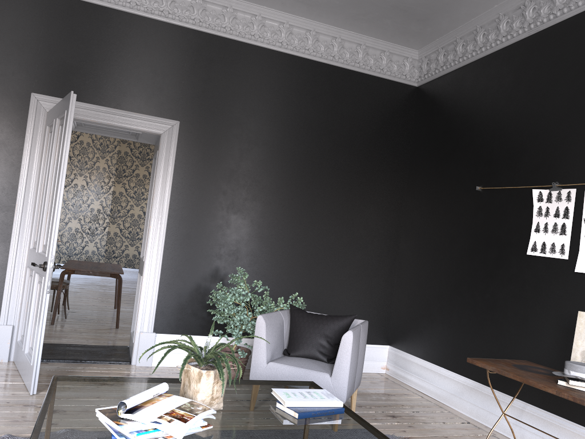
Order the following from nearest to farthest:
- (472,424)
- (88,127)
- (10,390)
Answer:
(10,390) < (472,424) < (88,127)

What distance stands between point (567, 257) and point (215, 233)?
10.9 ft

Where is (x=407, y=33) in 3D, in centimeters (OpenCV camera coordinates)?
(129, -221, 570)

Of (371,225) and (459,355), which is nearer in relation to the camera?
(459,355)

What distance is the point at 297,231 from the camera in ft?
18.8

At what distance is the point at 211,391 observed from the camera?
2294mm

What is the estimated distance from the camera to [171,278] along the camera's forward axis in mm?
5254

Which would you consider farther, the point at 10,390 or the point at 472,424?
the point at 472,424

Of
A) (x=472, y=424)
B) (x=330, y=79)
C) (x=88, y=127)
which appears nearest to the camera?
(x=472, y=424)

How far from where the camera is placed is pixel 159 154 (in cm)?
522

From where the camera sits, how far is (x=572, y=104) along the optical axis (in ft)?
13.4

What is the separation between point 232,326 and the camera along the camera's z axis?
14.8 feet

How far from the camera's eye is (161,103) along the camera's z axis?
5217mm

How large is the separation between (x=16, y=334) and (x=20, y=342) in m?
0.23

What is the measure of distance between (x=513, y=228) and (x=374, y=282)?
196 cm

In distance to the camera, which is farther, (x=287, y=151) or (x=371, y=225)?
(x=371, y=225)

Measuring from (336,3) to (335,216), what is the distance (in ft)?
7.48

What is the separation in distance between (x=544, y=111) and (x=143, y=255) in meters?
4.29

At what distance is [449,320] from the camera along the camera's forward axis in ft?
16.9

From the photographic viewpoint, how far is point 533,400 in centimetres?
408

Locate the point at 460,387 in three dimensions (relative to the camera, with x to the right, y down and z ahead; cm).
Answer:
(161, 151, 487)

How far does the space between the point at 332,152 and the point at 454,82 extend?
1.54 metres

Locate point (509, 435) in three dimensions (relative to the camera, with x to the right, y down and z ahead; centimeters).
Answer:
(180, 171, 421)
